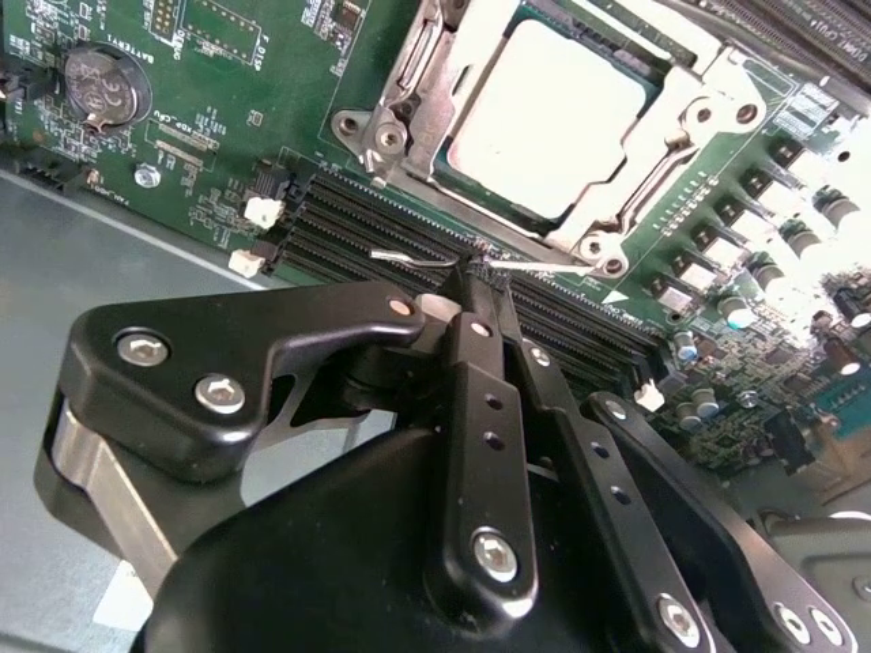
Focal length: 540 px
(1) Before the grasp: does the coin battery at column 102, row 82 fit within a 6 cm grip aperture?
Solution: Yep
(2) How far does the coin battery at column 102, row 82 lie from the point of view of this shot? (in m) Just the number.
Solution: 0.149
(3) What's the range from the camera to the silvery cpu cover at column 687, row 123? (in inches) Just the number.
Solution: 5.5
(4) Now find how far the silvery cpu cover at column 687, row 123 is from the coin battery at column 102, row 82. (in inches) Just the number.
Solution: 6.3
